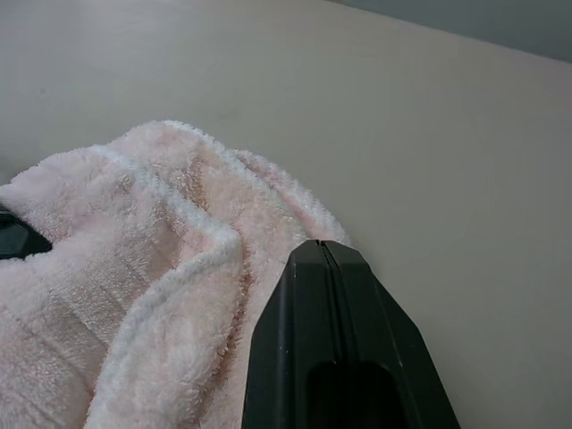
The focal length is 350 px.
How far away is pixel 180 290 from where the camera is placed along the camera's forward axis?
99 mm

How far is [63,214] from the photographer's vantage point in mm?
114

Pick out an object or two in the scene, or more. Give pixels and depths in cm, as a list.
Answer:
- towel (135,260): 10.4 cm

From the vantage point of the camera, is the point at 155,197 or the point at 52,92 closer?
the point at 155,197

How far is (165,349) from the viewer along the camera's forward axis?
0.088 meters

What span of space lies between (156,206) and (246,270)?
3.6 centimetres

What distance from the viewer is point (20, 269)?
0.320 feet

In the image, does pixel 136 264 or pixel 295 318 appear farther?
pixel 136 264

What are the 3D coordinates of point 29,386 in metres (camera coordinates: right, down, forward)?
(-0.060, 0.041, 0.084)

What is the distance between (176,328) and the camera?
9.1 centimetres

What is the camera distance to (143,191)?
0.116m

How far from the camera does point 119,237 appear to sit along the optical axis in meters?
0.107

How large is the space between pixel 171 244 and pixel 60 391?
47 millimetres

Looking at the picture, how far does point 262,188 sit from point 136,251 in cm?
4.4

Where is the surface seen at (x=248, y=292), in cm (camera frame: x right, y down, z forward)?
(-0.9, 2.3, 10.3)

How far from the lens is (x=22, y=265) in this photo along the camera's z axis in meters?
0.098
